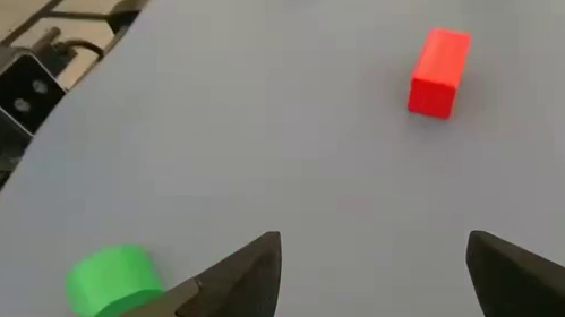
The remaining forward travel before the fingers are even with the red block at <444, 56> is 163 millimetres.
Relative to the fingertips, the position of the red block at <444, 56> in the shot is higher.
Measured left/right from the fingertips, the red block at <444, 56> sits 60 millimetres to the right.
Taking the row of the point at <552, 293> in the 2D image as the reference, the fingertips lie above it.
